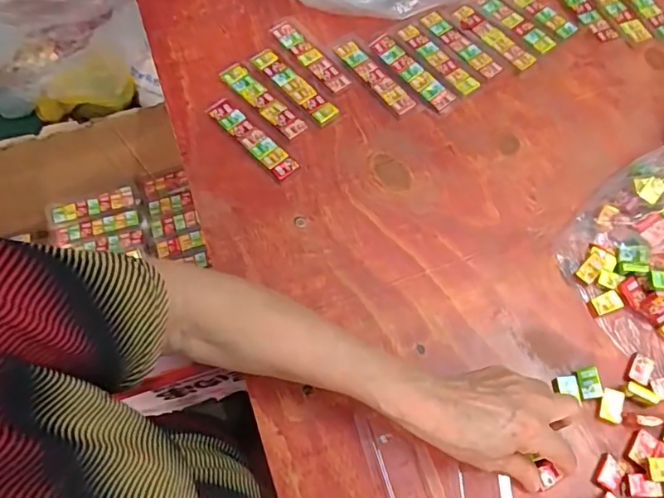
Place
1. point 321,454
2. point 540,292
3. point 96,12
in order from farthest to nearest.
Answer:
point 96,12 → point 540,292 → point 321,454

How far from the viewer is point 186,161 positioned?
1.715 ft

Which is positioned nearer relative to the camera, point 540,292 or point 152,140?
point 540,292

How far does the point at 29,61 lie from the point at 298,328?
134.5 cm

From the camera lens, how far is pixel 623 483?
35.2 centimetres

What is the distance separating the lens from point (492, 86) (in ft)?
1.756

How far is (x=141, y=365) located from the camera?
313mm

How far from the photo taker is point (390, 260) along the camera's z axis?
0.455 m

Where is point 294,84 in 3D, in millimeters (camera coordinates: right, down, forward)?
(-38, -180, 544)

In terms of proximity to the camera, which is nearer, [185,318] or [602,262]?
[185,318]

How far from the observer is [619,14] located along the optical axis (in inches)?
22.21

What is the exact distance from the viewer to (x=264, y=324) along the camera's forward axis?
35.1cm

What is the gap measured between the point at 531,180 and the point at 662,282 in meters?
0.156

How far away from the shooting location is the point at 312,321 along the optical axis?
1.189 ft

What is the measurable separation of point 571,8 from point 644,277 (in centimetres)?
36.3

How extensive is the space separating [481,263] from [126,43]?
118.7 cm

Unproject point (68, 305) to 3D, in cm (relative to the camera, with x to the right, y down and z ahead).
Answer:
(-13.4, 2.9, 27.0)

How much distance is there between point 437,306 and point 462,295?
0.026m

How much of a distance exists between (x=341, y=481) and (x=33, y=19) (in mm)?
1440

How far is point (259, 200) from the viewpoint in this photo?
499 mm

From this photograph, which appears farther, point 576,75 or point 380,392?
point 576,75

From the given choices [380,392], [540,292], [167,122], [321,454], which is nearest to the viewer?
[380,392]

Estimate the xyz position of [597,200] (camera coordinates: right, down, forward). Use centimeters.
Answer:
(26.3, -4.8, 45.1)
